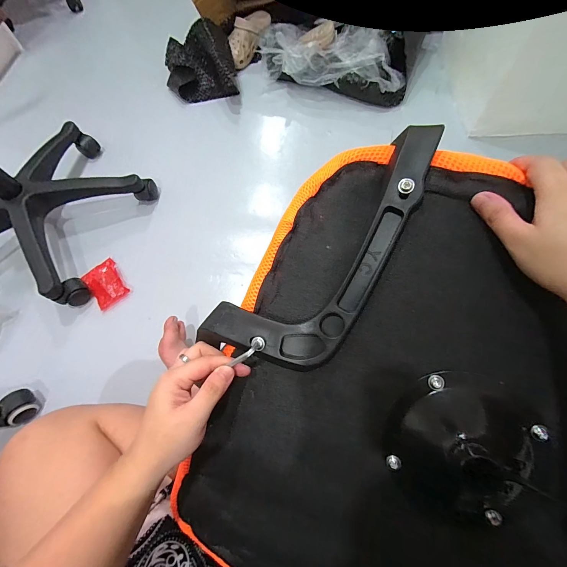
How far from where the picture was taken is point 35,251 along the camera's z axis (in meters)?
0.584

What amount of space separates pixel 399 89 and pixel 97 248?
35.86 inches

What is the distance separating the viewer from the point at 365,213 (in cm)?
26.9

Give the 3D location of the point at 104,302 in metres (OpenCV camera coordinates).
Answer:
(-0.383, 0.041, 0.624)

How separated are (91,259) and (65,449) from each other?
1.536 feet

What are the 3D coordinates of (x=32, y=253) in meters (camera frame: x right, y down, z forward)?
(-0.498, -0.060, 0.581)

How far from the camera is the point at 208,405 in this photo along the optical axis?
246 millimetres

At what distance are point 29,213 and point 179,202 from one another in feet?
0.996

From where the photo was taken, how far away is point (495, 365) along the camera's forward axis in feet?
0.804

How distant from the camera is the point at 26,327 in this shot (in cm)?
61.9

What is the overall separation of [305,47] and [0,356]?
103.5 cm

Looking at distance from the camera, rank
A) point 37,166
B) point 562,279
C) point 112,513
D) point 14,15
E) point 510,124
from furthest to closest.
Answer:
point 14,15 > point 510,124 > point 37,166 > point 112,513 > point 562,279

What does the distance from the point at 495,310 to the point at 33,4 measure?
196.7 cm

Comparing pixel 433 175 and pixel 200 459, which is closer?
pixel 433 175

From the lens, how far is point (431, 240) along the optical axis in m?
0.261

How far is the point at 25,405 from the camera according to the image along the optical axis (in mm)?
534

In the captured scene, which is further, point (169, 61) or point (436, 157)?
point (169, 61)

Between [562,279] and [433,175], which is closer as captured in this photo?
[562,279]

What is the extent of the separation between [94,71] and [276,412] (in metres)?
1.229

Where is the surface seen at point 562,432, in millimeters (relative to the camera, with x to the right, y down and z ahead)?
(221, 118, 231)

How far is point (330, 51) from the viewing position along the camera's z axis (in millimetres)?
798

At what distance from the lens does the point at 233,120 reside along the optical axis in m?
0.866

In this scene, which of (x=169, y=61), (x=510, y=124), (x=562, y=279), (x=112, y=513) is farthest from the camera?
(x=169, y=61)
